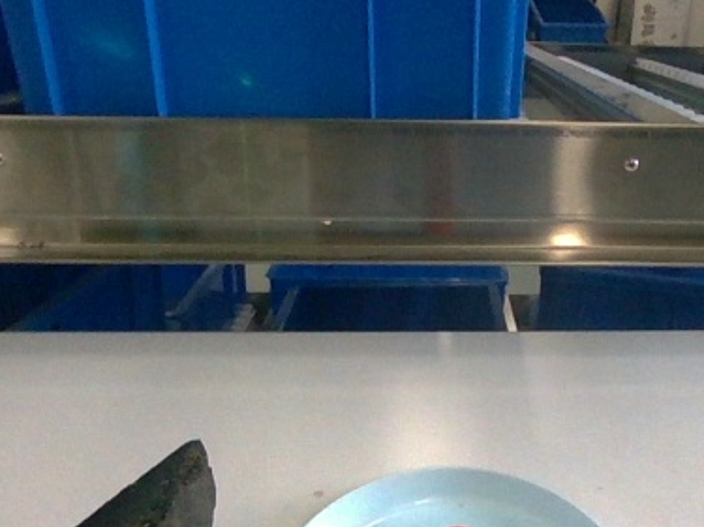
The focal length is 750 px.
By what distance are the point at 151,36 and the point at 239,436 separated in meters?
0.26

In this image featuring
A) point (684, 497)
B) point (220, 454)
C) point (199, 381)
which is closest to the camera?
point (684, 497)

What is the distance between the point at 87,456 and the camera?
48.8 cm

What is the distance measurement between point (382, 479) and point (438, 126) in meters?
0.22

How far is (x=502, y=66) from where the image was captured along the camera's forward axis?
47.7 centimetres

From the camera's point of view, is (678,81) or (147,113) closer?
(147,113)

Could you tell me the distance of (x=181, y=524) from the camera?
89mm

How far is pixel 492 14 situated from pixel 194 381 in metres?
0.32

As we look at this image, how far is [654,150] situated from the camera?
47.9 cm

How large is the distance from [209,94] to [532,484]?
12.34 inches

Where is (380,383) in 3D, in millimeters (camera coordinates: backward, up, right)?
(-540, -87, 21)

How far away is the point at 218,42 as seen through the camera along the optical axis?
1.599ft

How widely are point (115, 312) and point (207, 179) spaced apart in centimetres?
50.1

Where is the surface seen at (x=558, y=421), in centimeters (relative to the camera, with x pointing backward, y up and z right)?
(-49.0, -10.7, 13.9)

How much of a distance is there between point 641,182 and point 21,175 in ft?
1.33

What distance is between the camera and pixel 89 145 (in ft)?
1.66

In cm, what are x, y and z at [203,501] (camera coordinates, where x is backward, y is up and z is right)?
(-9.9, -3.1, -1.9)

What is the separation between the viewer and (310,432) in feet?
1.63

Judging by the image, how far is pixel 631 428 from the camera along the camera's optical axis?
48.0cm

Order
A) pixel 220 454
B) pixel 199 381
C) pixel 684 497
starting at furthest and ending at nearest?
pixel 199 381, pixel 220 454, pixel 684 497

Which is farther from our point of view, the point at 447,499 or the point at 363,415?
the point at 363,415

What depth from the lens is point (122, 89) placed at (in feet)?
1.65
